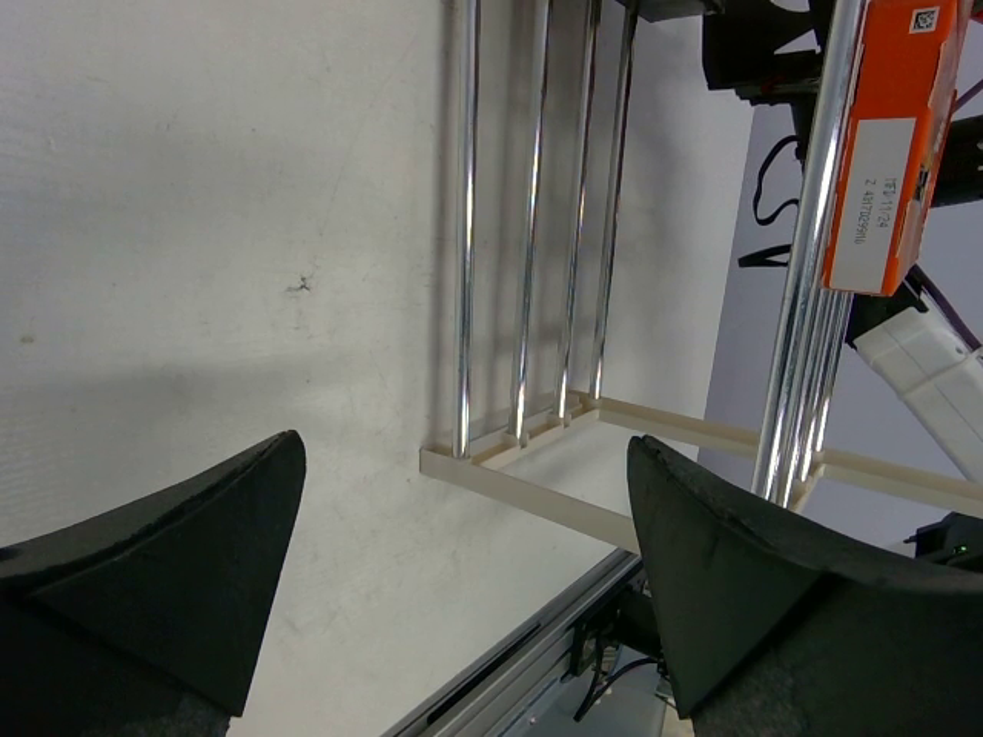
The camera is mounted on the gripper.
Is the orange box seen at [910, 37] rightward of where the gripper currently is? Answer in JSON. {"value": true}
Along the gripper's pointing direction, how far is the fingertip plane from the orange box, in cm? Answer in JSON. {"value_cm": 13.8}
